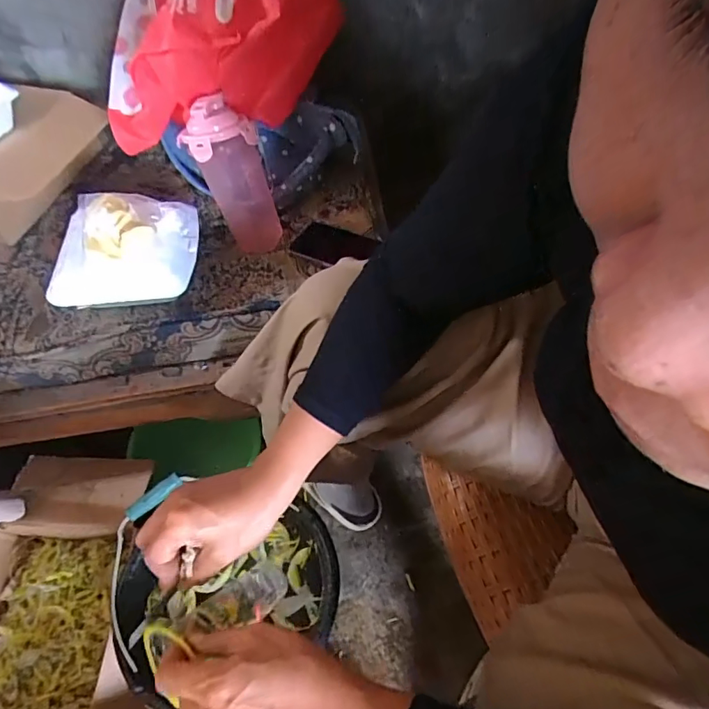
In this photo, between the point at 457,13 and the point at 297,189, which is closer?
the point at 297,189

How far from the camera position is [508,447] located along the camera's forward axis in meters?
0.477

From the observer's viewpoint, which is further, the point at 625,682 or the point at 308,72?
the point at 308,72

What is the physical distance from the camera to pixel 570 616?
0.409 m

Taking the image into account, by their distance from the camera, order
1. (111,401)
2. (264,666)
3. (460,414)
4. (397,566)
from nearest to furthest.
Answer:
(264,666) < (460,414) < (111,401) < (397,566)

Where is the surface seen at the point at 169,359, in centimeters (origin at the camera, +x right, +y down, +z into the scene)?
(-25.4, 0.6, 66.6)

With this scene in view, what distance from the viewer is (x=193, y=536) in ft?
1.208

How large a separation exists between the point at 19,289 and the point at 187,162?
306mm

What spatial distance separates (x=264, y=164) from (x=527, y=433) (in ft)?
1.651

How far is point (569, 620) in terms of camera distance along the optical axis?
0.407 m

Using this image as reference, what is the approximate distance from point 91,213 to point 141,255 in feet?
0.265

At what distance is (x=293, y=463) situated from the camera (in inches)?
15.51

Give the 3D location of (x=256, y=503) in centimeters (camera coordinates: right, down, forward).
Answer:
(-7.7, 11.6, 37.9)

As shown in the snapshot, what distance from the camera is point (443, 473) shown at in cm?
57.6

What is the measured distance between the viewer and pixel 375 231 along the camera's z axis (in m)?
0.753

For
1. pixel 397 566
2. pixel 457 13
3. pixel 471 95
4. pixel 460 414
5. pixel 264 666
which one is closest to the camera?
pixel 264 666

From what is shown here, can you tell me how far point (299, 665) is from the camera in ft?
1.084

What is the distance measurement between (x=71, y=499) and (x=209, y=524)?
52.4cm

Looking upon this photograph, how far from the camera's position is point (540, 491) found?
1.655 feet

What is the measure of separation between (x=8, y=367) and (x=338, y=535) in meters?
0.556

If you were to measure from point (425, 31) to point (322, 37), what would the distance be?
28.6 centimetres

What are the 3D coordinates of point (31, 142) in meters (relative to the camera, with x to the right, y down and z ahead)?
(-0.476, -0.312, 0.713)

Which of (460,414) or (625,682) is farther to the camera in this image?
(460,414)
